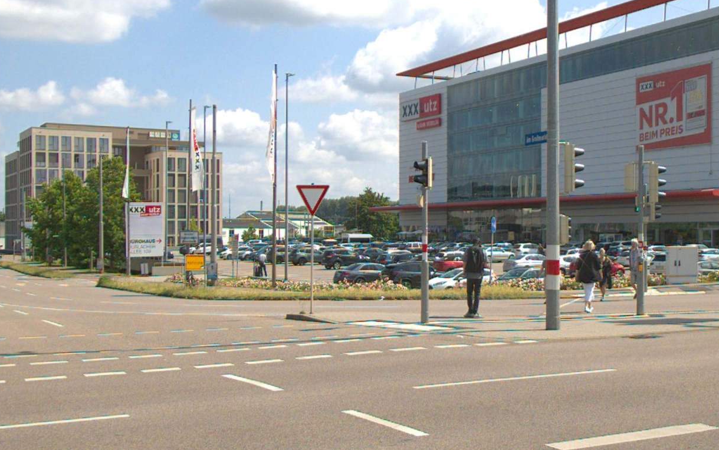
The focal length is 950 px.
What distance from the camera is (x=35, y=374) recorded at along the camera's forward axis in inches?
493

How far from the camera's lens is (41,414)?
9247 millimetres

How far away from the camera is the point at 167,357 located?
14.1 metres

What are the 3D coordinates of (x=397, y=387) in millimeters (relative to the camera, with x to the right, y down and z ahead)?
(404, 1639, 10054)

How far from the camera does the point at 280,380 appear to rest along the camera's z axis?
11.0m

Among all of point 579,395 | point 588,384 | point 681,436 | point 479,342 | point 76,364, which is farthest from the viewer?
point 479,342

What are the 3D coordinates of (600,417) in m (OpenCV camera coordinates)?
(2.05, 1.56, 8.01)

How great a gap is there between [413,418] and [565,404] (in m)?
1.47

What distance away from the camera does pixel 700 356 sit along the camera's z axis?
11897 millimetres

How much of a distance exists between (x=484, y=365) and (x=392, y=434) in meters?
4.28

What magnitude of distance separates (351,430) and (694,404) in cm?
314

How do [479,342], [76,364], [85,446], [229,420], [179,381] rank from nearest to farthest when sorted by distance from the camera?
1. [85,446]
2. [229,420]
3. [179,381]
4. [76,364]
5. [479,342]

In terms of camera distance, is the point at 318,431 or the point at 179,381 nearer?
the point at 318,431

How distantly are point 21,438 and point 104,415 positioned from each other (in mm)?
1168

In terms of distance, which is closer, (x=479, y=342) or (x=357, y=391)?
(x=357, y=391)

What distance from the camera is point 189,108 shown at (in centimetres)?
6226

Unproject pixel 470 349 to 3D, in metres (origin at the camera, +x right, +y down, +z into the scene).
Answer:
(1.60, 1.70, 13.58)

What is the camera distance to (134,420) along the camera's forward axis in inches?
339

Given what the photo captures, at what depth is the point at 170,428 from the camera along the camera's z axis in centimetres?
814

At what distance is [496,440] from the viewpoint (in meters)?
7.19

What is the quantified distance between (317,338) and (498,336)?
125 inches

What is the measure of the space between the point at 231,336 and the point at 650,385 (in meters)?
9.54

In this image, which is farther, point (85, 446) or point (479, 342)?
point (479, 342)
